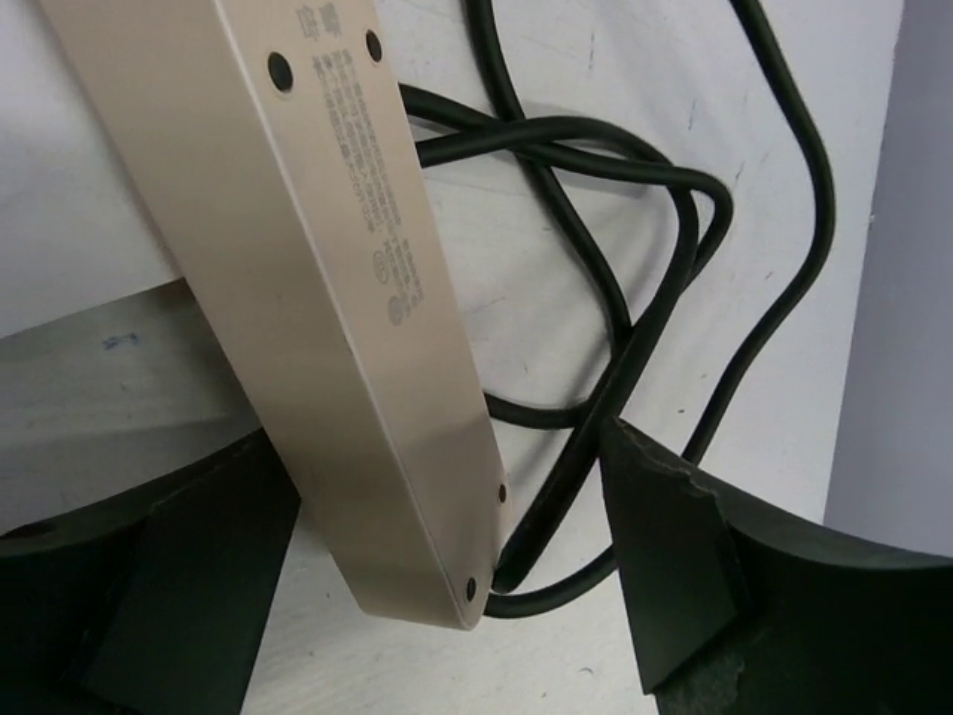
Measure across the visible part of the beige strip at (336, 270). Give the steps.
True span ≈ 5.1 cm
Edges: (216, 335), (432, 220)
Span in the image = √((432 - 216)² + (335 - 220)²) = 245 px
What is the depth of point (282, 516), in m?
0.129
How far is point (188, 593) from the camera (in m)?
0.088
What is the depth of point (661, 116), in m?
0.227
